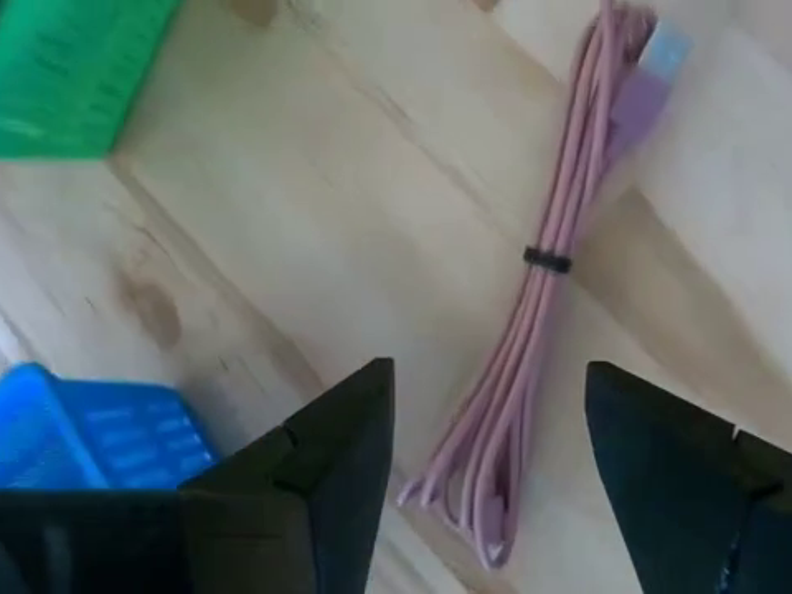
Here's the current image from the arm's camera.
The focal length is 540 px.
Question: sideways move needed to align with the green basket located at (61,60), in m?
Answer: 0.133 m to the left, roughly.

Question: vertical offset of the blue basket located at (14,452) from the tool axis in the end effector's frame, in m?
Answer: Shift 0.048 m down.

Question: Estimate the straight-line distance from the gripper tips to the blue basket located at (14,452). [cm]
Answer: Close to 16.3 cm.

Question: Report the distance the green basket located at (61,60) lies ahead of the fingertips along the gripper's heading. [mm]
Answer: 88 mm or so.

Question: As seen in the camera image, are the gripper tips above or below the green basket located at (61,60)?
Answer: In the camera image, the gripper tips are below the green basket located at (61,60).

